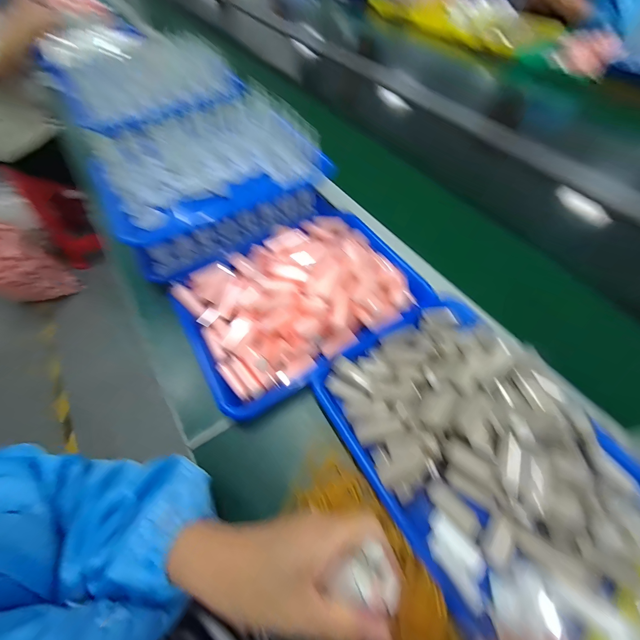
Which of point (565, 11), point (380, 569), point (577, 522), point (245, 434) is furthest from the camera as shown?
point (565, 11)

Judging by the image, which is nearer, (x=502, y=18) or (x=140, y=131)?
(x=140, y=131)

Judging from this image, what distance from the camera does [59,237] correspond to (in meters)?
1.199

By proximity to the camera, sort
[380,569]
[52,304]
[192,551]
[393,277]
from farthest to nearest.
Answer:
[52,304]
[393,277]
[192,551]
[380,569]

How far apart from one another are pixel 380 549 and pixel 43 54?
1309mm

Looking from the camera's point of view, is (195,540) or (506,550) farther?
(506,550)

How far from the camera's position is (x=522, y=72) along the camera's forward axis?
0.953 m

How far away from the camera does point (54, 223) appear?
1178mm

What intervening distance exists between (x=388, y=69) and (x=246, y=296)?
216.2cm

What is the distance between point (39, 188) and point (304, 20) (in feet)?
5.947

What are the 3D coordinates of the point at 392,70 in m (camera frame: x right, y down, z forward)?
(0.452, -1.563, 1.830)

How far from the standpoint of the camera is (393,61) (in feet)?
5.821

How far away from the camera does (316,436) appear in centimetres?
36.9

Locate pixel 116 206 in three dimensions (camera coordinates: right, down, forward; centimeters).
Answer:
(-29.5, -16.5, 42.3)

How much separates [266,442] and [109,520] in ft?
0.561

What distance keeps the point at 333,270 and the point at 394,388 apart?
0.165 meters

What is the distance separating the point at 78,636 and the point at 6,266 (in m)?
1.422

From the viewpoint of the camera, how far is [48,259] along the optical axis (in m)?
1.139

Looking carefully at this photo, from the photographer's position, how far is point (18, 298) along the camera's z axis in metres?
1.148

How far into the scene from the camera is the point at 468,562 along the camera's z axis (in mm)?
273

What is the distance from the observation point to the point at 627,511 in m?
0.283

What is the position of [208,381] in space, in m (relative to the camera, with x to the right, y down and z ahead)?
(-0.138, 0.077, 0.361)

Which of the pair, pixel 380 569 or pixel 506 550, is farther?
pixel 506 550
